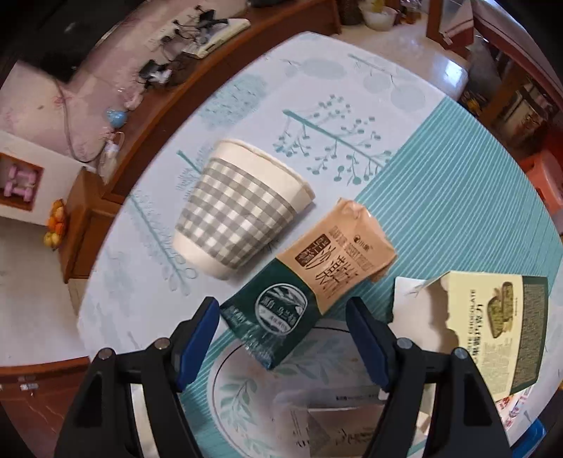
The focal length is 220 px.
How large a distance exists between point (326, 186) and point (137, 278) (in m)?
0.23

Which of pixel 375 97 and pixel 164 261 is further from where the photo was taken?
pixel 164 261

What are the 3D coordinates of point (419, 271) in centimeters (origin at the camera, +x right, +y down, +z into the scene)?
(9.9, 2.0, 13.3)

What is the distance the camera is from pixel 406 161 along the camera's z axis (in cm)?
14.4

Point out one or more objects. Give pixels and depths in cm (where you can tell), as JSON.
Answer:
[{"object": "grey-checked paper cup", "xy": [239, 208], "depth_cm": 13.3}, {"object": "torn yellow chocolate box", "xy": [493, 317]}, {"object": "tablecloth", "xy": [440, 176], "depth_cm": 13.4}, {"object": "green-and-brown drink carton", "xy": [310, 282], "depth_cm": 12.0}]

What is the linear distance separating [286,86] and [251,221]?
0.529 ft

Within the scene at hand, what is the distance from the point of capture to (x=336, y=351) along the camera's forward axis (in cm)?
14.2

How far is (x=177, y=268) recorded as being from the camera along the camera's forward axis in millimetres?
191

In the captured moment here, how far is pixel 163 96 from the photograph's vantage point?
0.72 meters

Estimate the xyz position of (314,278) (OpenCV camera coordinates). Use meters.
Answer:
(0.018, 0.020, 0.120)

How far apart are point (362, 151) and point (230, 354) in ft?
0.67

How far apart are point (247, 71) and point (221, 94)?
4.6 centimetres

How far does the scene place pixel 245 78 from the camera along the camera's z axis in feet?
0.66

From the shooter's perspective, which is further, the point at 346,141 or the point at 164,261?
the point at 164,261

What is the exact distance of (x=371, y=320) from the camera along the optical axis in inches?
3.43

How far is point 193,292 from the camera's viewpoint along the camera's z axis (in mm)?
182

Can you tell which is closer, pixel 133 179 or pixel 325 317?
pixel 325 317

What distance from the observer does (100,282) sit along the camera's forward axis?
0.24 m
